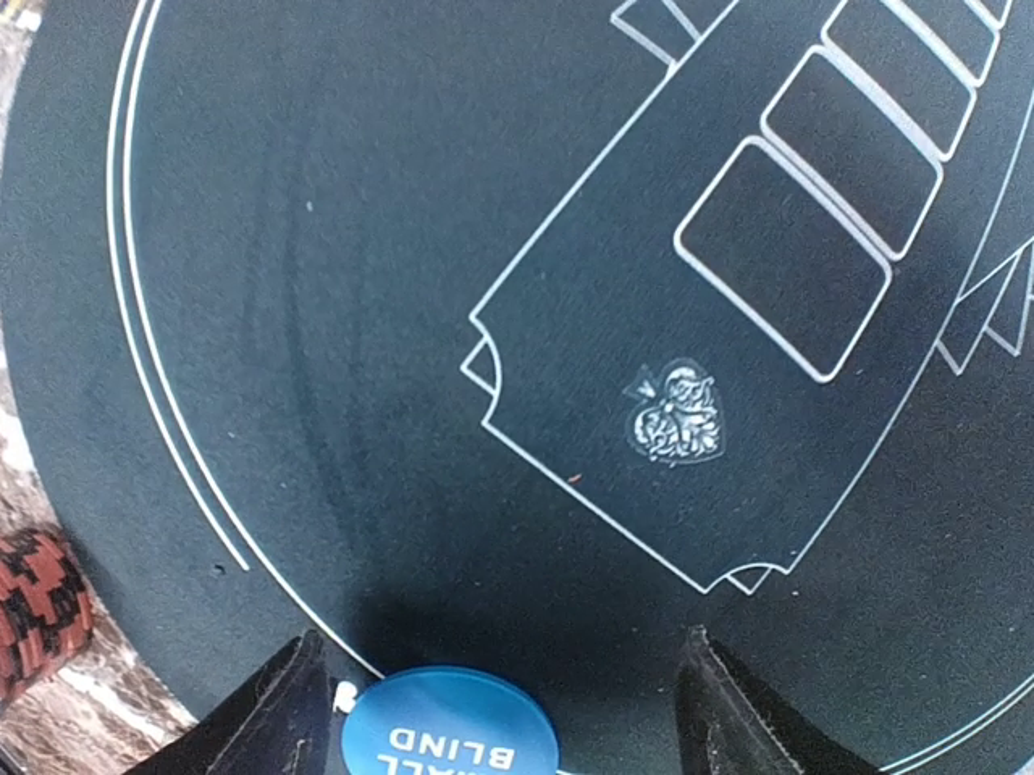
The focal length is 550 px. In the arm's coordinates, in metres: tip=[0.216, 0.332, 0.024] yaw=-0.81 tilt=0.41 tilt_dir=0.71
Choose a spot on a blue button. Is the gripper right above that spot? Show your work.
Blue button: at (428, 719)
Spot straight below the gripper: (503, 640)
Offset right in the image ≈ -0.016 m
Offset up in the image ≈ -0.015 m
Image right, in the arm's axes = (cos(yaw), sin(yaw)) = (cos(-0.81), sin(-0.81)) = (0.689, -0.724)
Image up, in the arm's axes = (-sin(yaw), cos(yaw)) = (0.724, 0.689)
Move = offset right · image right + offset up · image up = -0.016 · (0.689, -0.724) + (-0.015) · (0.724, 0.689) = (-0.022, 0.001) m
Target = tip + move = (0.216, 0.332) + (-0.022, 0.001) = (0.194, 0.333) m
Distance to move = √((-0.022)² + 0.001²) = 0.022 m
Lined up (within 0.02 m)? 0.022 ≥ 0.02, so no
